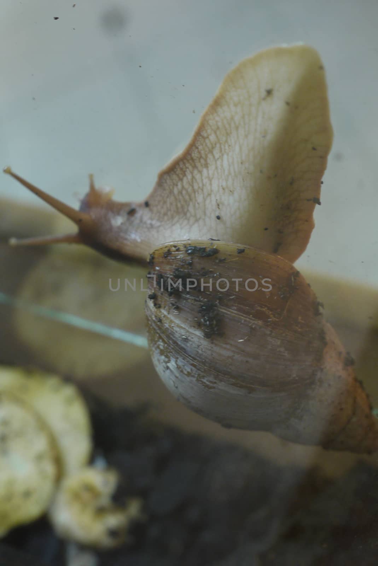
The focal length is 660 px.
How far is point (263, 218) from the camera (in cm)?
13.3
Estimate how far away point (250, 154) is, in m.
0.133
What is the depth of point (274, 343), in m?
0.125
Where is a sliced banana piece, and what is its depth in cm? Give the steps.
Location: (92, 509)
Endpoints: (56, 491), (127, 527)
Size in pixels = √((127 - 56)² + (527 - 491)²) = 80 px
Physical size ≈ 2.4 cm
Depth = focal length · physical size / size in pixels = 660 · 2.4 / 80 = 19.8 cm
